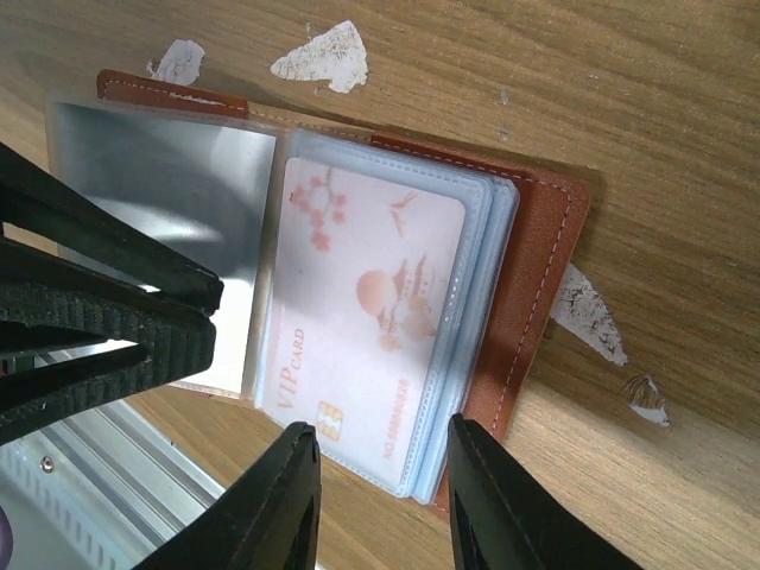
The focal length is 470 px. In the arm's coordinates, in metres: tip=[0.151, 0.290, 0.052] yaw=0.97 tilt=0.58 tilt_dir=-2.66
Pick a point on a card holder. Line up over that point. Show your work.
Card holder: pixel (550, 216)
Spot straight below the gripper: (443, 391)
Error right in the image ≈ 0.023 m
Error up in the image ≈ 0.046 m
Image right, in the arm's axes = (cos(yaw), sin(yaw)) = (cos(0.97), sin(0.97)) = (0.565, 0.825)
Image up, in the arm's axes = (-sin(yaw), cos(yaw)) = (-0.825, 0.565)
Move = error right × image right + error up × image up = 0.023 × (0.565, 0.825) + 0.046 × (-0.825, 0.565) = (-0.025, 0.045) m
Target = tip + move = (0.151, 0.290) + (-0.025, 0.045) = (0.126, 0.335) m
Distance to move = √((-0.025)² + 0.045²) = 0.051 m
Lined up already (within 0.02 m)? 0.051 ≥ 0.02, so no
